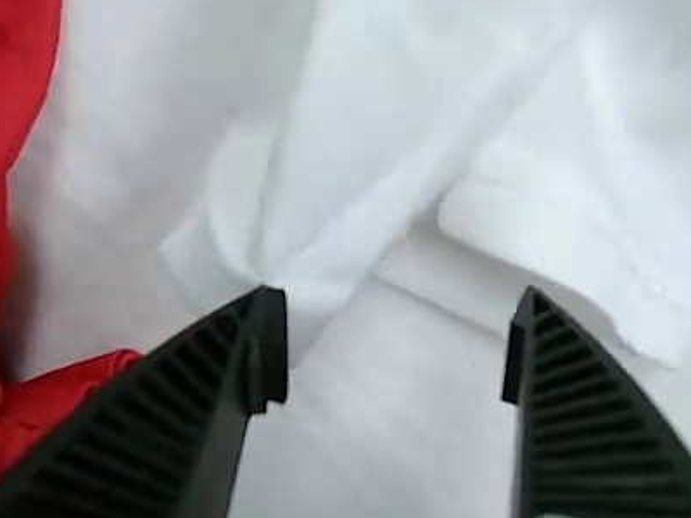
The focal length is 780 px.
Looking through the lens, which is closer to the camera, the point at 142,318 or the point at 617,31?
the point at 617,31

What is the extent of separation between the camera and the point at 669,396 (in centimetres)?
19.1

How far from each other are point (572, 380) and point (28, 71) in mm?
130

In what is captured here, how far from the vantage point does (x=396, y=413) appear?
0.201 metres

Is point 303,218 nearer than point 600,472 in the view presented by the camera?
No

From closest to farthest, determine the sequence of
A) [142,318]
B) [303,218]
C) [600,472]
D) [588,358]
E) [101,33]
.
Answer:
[600,472]
[588,358]
[303,218]
[101,33]
[142,318]

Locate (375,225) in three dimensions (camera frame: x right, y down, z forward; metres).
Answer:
(0.006, -0.006, 0.142)

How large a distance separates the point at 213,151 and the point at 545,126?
7.4cm

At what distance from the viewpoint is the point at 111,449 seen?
0.094m

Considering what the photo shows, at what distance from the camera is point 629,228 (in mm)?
175

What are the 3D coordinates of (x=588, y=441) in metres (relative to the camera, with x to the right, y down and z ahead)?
(0.029, 0.021, 0.095)

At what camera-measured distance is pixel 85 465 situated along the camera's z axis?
0.300ft

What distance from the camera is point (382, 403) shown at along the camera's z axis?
0.200 meters

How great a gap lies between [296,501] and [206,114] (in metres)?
0.108

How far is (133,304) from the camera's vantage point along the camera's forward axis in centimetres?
19.7

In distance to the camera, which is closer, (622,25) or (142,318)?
(622,25)

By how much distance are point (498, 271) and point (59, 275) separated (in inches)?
4.26

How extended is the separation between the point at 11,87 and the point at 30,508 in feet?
0.372

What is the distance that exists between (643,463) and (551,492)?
1.2 cm

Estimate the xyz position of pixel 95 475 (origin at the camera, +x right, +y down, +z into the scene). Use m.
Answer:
(-0.028, 0.024, 0.090)

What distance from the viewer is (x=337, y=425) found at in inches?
8.06

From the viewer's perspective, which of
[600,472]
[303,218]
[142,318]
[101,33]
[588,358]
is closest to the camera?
[600,472]

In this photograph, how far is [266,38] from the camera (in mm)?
166
